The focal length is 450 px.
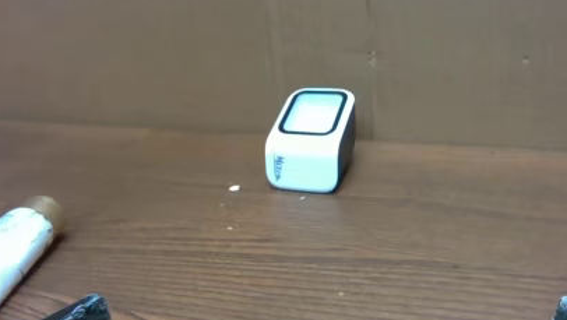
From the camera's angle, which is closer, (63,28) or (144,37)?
(144,37)

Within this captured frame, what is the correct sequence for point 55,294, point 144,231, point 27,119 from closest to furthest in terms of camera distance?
point 55,294
point 144,231
point 27,119

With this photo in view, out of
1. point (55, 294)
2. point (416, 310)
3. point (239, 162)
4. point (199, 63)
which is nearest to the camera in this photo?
point (416, 310)

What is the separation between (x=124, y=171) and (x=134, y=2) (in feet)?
0.905

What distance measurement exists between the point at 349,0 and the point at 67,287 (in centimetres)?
46.4

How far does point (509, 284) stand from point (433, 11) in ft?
1.165

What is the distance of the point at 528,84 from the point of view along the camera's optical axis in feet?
1.793

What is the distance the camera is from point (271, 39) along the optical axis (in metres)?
0.666

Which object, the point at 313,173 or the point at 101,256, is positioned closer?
the point at 101,256

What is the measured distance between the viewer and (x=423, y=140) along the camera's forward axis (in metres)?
0.634

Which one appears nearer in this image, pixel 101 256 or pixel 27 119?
pixel 101 256

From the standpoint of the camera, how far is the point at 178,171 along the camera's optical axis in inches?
25.01

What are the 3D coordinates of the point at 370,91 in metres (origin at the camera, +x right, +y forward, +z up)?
(0.125, 0.637, 0.098)

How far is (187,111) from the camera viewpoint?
0.780 metres

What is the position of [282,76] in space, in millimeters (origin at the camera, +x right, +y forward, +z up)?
(0, 682, 126)

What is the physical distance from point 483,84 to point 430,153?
0.370 feet

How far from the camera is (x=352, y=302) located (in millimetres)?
364

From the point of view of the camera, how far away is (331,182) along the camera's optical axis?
0.520 meters

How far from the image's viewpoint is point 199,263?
1.439 ft

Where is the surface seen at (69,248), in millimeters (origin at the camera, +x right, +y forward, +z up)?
(-221, 494, -91)

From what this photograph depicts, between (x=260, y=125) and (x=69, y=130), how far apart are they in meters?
0.365

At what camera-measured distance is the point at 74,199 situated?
59.6 cm

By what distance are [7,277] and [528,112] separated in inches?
23.65
